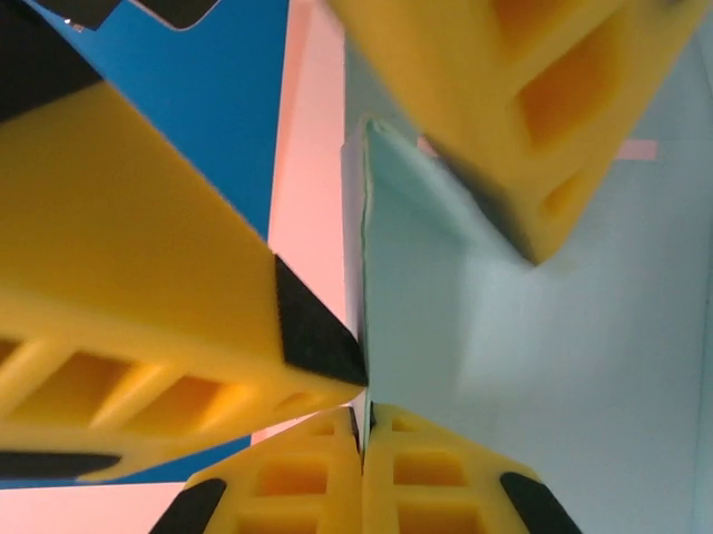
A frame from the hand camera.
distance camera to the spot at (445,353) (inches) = 6
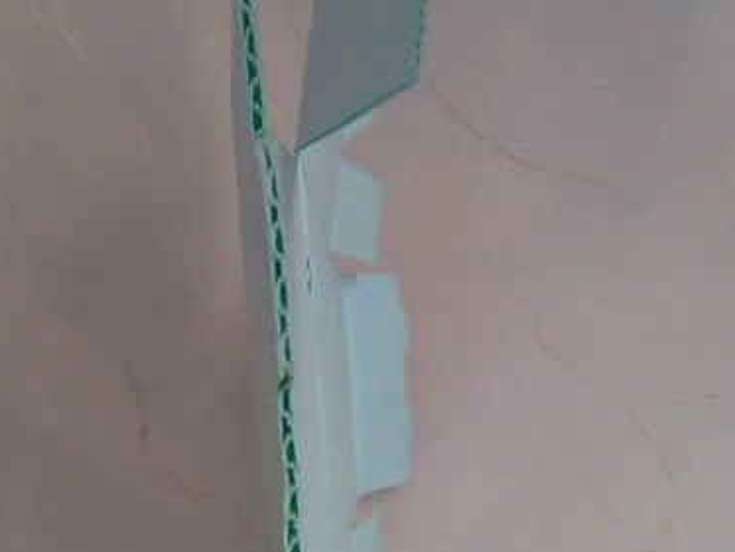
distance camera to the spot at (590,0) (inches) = 20
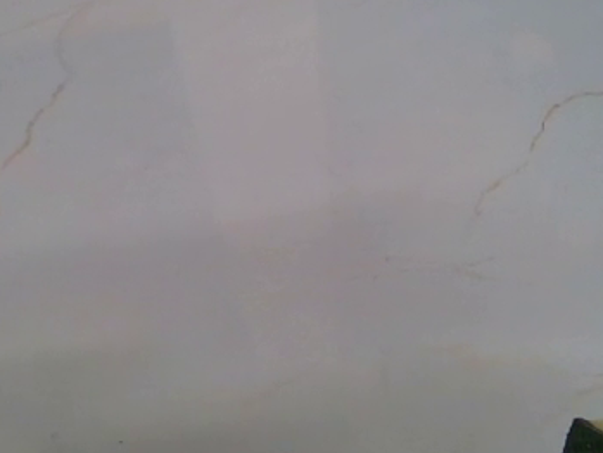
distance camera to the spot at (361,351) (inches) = 8
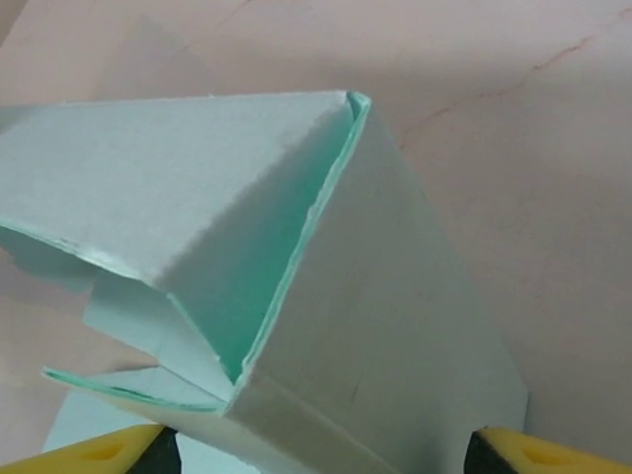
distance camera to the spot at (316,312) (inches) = 3
